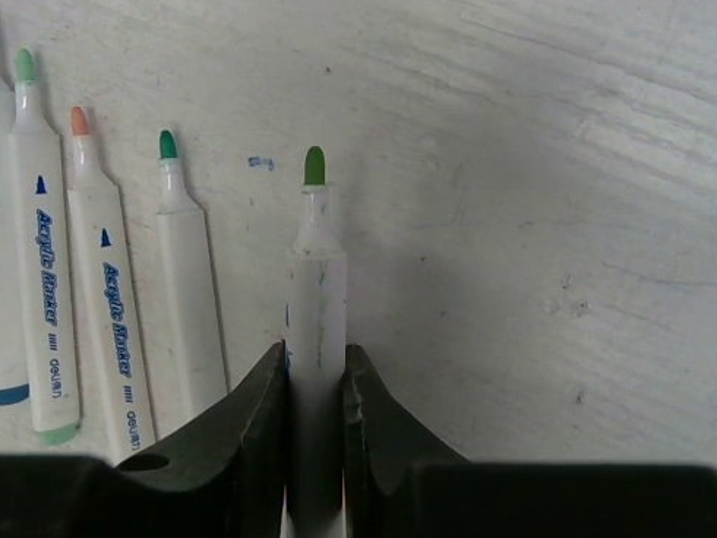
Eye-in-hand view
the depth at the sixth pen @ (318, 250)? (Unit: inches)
4.7 inches.
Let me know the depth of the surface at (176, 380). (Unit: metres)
0.164 metres.
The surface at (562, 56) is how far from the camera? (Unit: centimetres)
12.3 centimetres.
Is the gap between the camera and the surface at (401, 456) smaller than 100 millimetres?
Yes.
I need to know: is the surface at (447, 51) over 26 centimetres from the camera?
No.
